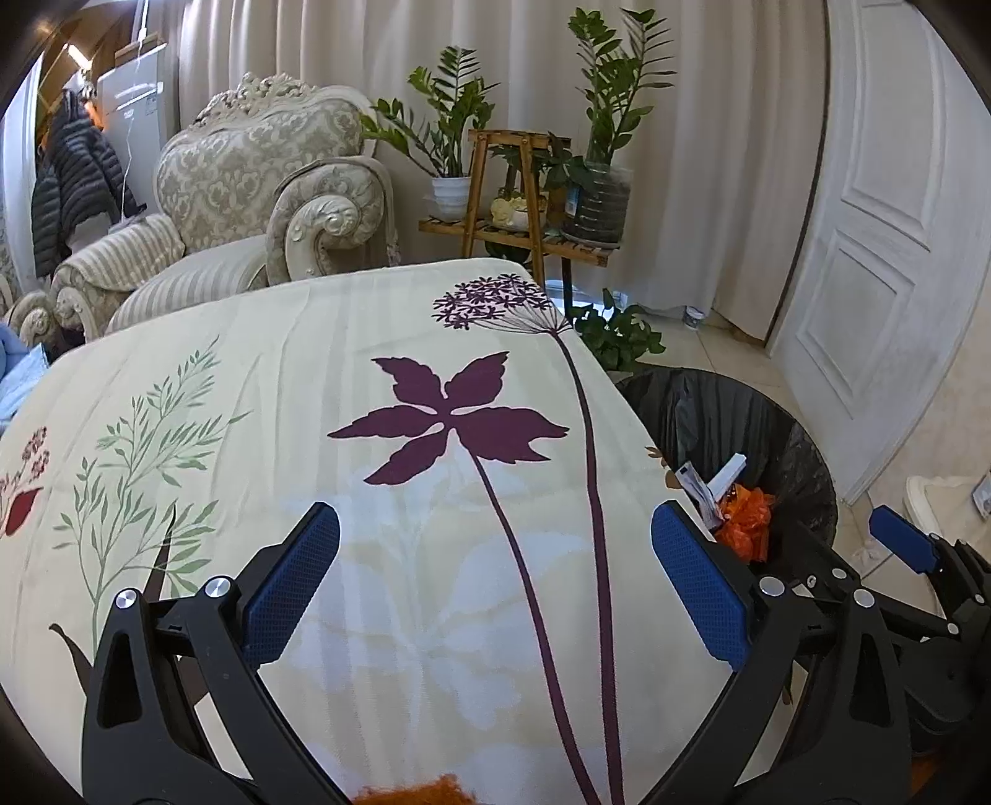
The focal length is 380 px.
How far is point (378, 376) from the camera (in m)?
0.258
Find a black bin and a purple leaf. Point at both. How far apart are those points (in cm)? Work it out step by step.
Black bin: at (700, 417), depth ~ 38.0 cm
Purple leaf: at (476, 384), depth ~ 24.8 cm
Gap in the image plane ~ 24.0 cm
Depth gap = 38.0 - 24.8 = 13.2 cm
Distance = sqrt(gap in the image plane**2 + depth gap**2) = sqrt(24.0**2 + 13.2**2) = 27.4 cm
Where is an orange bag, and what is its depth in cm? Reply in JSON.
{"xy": [744, 532], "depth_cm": 28.6}
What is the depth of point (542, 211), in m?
0.924
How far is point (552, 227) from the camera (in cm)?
97.8
